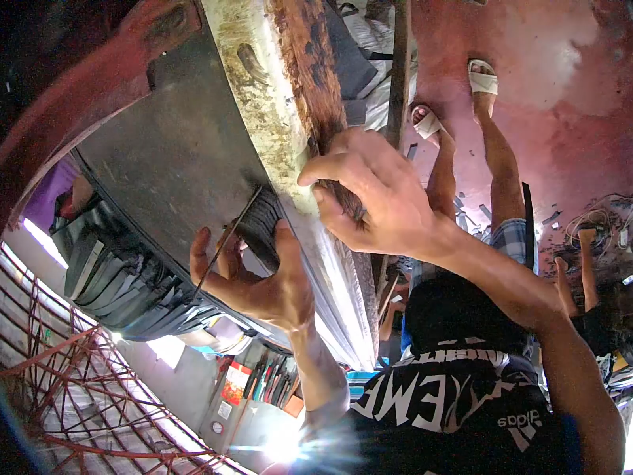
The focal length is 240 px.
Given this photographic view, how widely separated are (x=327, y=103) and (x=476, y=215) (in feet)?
4.124

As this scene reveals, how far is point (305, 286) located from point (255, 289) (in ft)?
0.148

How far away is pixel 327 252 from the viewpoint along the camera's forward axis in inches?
11.15

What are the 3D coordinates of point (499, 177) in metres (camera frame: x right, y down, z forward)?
(0.474, -0.161, 0.490)

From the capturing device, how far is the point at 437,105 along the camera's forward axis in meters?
0.739

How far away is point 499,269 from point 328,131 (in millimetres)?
226

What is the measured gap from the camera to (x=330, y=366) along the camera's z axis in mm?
299

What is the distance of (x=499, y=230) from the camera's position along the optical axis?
0.428 metres

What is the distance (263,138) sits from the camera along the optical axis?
16.5 centimetres

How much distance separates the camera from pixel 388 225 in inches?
7.13

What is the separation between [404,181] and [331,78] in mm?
113

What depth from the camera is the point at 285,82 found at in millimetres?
130

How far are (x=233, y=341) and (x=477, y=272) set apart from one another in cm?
145.0

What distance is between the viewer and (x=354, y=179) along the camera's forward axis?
0.154 metres

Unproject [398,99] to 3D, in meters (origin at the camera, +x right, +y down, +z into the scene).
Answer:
(0.163, -0.290, 0.428)

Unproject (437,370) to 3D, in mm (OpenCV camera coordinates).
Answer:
(148, 169, 244)

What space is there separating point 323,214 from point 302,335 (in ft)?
0.430

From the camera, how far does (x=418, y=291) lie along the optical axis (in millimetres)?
504
